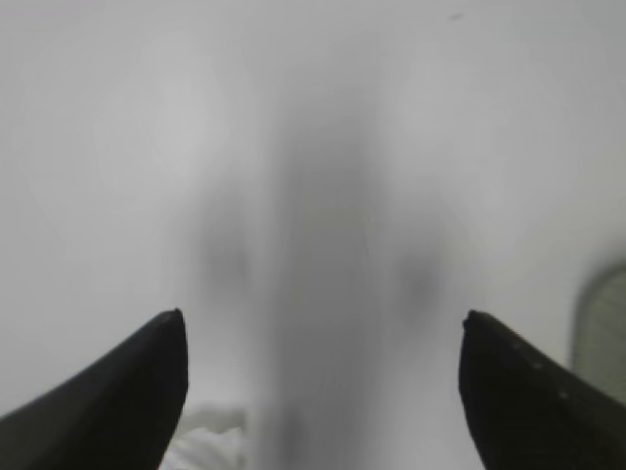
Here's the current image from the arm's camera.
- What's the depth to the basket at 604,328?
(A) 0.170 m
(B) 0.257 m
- B
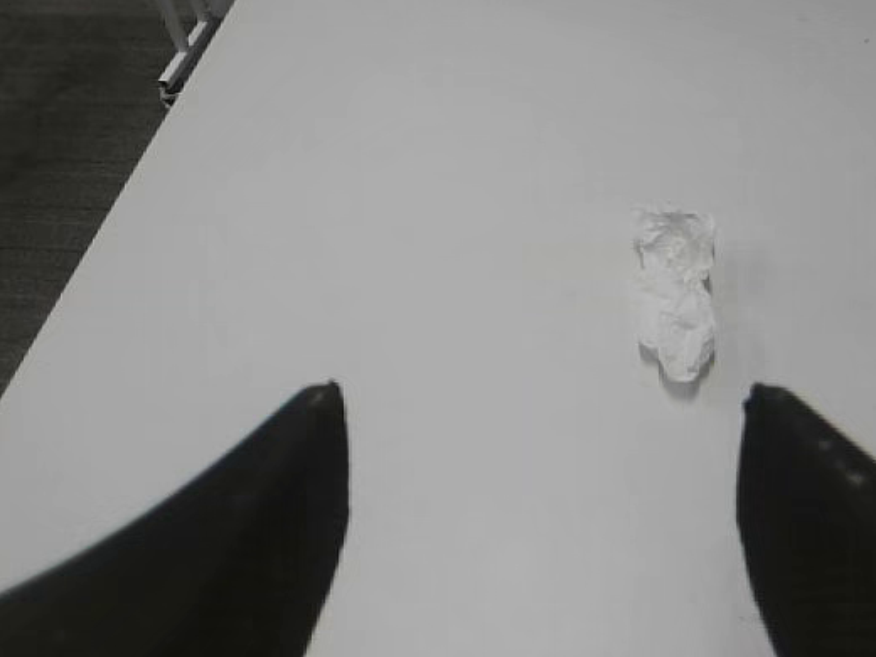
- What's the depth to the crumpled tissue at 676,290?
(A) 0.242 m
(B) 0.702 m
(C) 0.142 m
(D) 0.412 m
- D
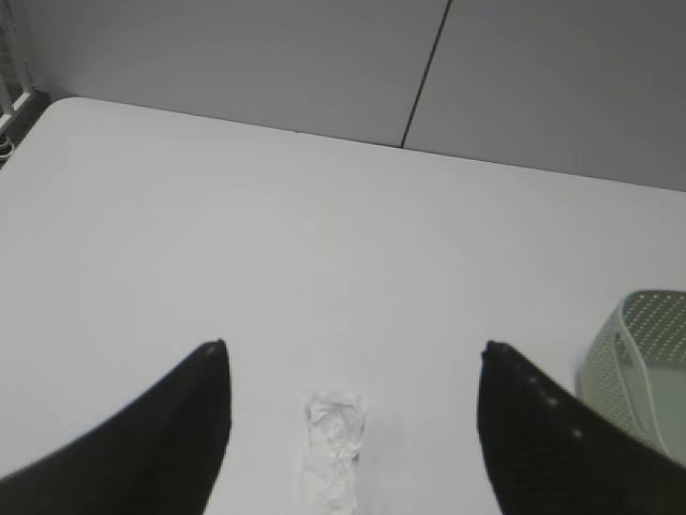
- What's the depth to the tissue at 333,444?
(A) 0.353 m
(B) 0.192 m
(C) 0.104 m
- A
